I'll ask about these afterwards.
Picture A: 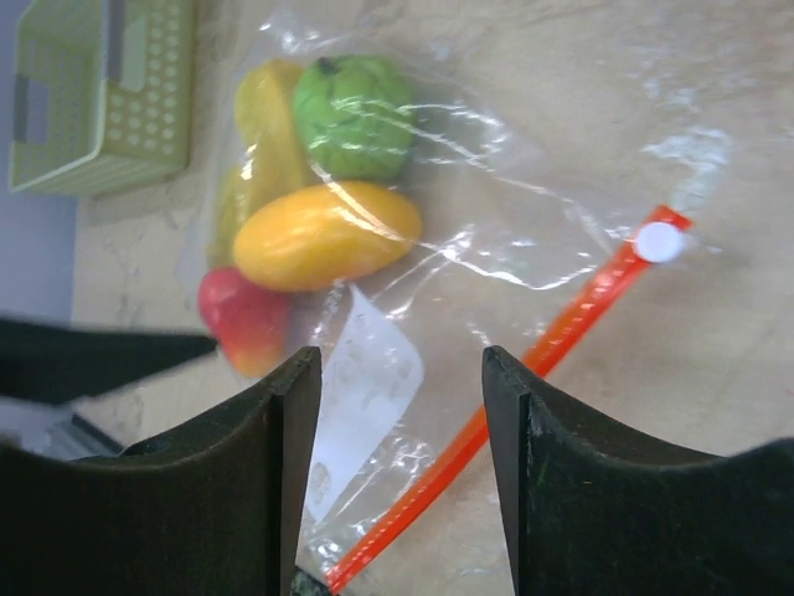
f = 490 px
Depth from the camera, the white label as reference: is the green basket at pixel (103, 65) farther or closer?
Farther
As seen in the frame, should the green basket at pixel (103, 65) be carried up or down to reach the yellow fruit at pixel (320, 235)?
Down
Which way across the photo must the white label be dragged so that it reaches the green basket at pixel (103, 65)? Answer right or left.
Left
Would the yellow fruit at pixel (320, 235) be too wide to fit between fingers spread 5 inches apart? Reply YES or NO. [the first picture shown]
NO
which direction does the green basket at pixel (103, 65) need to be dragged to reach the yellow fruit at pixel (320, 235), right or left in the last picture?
Right
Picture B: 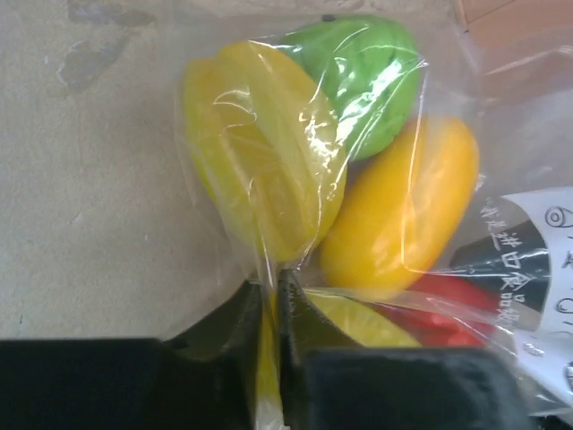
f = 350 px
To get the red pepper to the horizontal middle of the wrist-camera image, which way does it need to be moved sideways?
Left
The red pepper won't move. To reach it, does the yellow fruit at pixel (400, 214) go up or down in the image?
Down
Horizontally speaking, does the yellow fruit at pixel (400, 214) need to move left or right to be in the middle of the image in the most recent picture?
Left
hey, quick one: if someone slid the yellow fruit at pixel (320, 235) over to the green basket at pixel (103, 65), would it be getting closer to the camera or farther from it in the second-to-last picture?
Farther
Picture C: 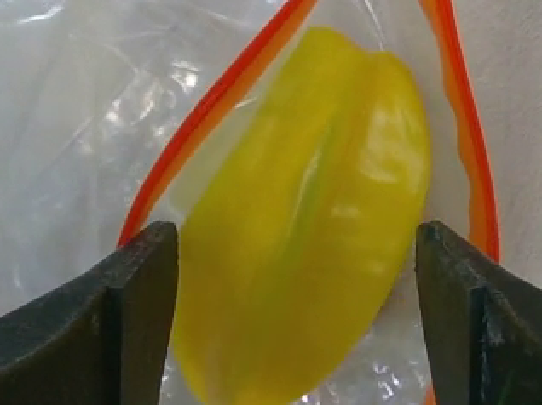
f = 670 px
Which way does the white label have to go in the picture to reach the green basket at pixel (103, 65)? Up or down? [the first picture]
Up
